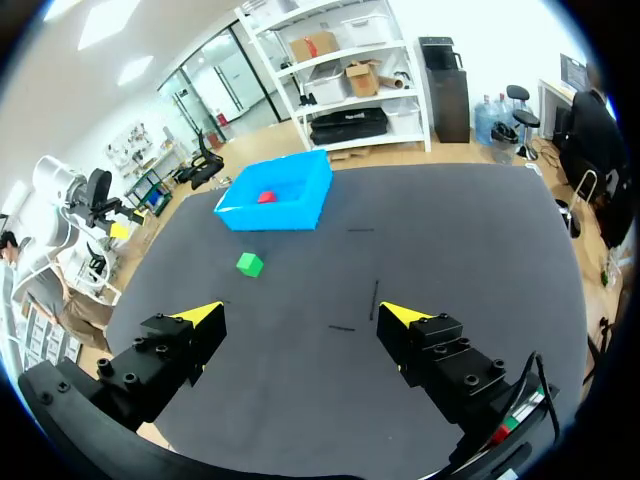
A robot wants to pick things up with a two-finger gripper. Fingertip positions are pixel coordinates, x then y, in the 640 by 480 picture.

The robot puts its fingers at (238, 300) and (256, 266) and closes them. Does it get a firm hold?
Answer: No

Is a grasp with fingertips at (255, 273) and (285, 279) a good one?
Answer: No

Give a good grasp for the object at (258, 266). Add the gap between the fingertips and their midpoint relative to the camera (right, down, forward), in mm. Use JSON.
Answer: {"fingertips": [[237, 284], [266, 249]], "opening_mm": 84, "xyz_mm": [-103, 62, 373]}

